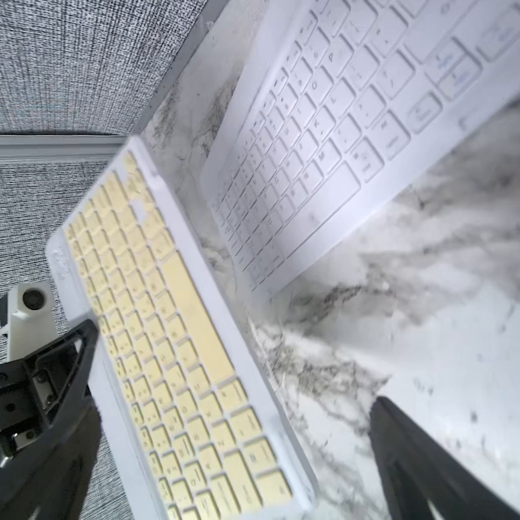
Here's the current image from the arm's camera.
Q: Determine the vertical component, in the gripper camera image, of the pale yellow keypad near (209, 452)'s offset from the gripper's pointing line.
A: Down 0.082 metres
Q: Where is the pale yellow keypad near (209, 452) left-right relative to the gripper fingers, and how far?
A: Left 0.017 metres
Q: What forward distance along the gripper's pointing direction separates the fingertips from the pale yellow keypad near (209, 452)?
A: 0.039 metres
